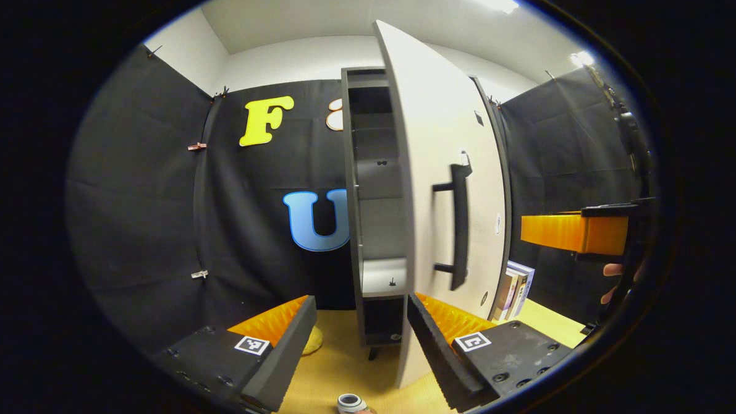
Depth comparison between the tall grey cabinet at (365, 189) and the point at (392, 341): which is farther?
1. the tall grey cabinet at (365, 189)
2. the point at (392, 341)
1
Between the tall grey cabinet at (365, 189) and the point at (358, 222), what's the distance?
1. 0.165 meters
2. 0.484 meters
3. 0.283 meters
3
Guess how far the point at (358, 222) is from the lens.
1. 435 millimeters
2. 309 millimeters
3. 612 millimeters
1
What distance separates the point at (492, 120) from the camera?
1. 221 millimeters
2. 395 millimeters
2
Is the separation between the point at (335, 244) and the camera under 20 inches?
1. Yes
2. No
2
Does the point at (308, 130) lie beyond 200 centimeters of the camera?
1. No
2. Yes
1
